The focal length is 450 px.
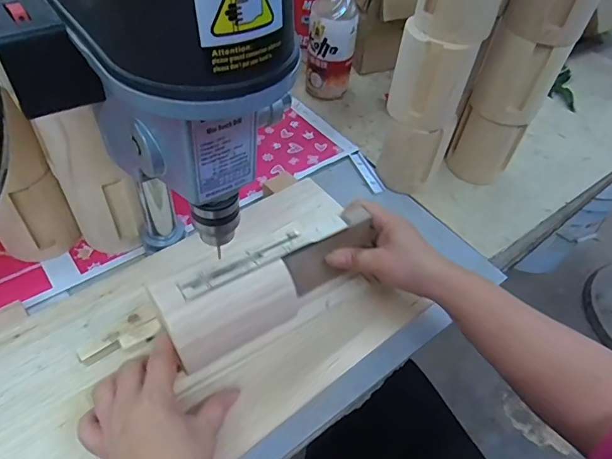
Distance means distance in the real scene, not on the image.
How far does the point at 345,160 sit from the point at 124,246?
30.6 cm

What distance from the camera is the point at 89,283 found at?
471mm

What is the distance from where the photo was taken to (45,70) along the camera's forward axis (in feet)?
0.77

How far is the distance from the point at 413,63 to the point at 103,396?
41.6 centimetres

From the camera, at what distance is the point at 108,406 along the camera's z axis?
12.79 inches

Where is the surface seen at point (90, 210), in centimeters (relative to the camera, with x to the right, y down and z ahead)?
(-21.2, -1.9, 44.4)

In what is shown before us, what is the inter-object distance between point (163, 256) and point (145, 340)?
9.9 centimetres

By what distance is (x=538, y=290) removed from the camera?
1405 millimetres

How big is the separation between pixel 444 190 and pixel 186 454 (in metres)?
0.45

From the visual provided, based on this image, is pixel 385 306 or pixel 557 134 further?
pixel 557 134

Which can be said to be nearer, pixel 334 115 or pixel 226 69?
pixel 226 69

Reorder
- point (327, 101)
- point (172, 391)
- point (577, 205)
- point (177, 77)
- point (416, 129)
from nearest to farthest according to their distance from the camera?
point (177, 77) < point (172, 391) < point (416, 129) < point (577, 205) < point (327, 101)

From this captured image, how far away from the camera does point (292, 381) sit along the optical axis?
1.286ft

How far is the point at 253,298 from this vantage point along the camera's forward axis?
13.83 inches

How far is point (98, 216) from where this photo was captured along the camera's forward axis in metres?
0.45

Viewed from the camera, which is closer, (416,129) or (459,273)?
(459,273)

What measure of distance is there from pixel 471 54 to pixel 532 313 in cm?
26.0

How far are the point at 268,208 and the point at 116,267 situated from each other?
17.4cm

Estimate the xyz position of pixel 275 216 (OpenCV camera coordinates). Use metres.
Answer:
(-0.034, -0.014, 0.503)

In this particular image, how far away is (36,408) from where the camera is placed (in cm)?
35.2

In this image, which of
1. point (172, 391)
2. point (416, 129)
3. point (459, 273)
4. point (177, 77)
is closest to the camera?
point (177, 77)

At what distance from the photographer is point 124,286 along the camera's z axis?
0.43 metres

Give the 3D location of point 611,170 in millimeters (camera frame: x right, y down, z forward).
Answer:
(453, -87, 671)
